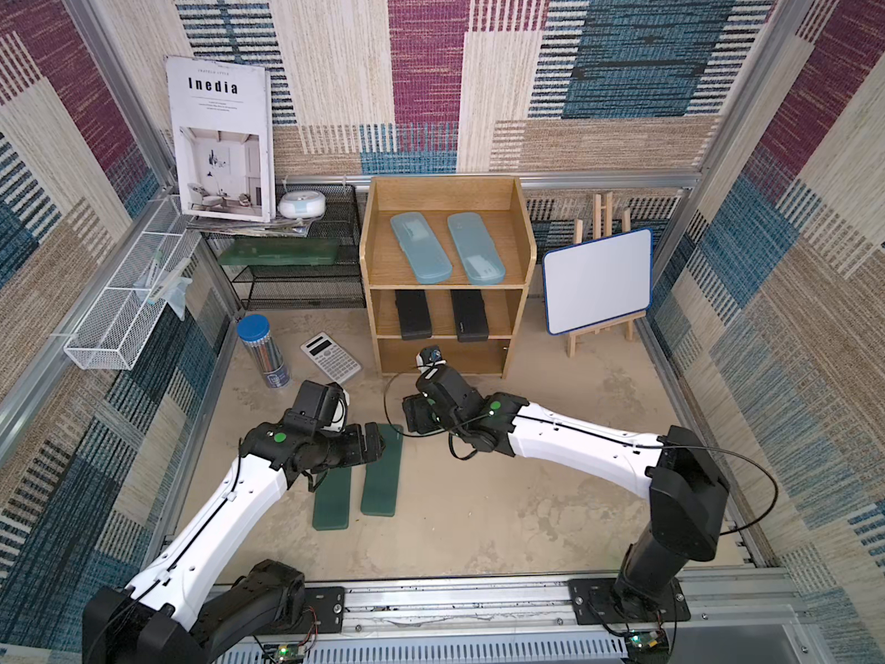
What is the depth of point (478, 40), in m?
0.757
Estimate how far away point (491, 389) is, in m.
1.044
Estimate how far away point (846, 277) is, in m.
0.654
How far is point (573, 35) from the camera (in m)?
0.755
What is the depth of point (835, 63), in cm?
66.5
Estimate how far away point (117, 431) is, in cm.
78.4
